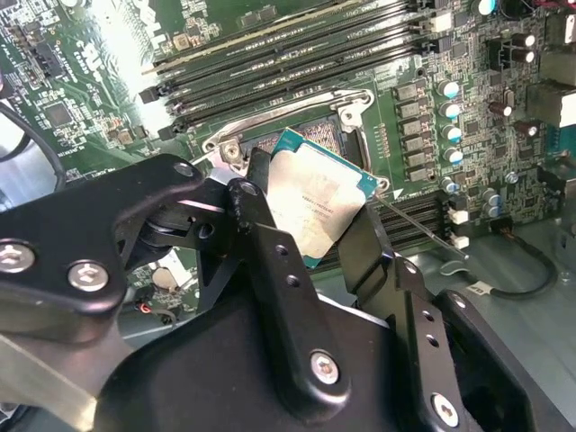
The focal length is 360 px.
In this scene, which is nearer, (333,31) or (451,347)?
(451,347)

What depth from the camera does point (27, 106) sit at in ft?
0.65

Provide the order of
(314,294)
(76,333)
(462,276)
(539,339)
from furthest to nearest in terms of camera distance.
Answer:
(462,276) > (539,339) > (314,294) > (76,333)

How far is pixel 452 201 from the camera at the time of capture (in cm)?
22.0

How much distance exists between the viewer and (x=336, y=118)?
20.3 cm

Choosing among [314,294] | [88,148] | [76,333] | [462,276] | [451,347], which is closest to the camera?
[76,333]

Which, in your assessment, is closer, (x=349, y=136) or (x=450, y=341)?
(x=450, y=341)

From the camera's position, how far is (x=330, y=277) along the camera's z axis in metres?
0.27

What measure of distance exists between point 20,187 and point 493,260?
31.9cm

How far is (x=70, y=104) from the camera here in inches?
7.82

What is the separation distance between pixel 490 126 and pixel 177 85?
0.605ft

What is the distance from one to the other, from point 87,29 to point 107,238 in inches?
6.40

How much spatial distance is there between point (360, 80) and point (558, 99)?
100mm

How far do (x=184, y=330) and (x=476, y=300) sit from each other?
0.20 meters

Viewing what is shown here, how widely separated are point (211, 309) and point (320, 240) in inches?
3.37

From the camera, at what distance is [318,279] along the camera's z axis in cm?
26.5

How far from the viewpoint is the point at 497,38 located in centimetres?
18.8

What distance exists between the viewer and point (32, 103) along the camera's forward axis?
0.20m

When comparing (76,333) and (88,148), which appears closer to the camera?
(76,333)

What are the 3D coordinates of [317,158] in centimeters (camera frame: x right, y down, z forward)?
(1.2, -2.1, 13.8)

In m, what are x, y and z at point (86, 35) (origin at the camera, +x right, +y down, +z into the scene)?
(-0.103, -0.092, 0.182)

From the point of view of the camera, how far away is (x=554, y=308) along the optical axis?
0.629ft

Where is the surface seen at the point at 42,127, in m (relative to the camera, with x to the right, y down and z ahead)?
(-0.141, -0.050, 0.204)
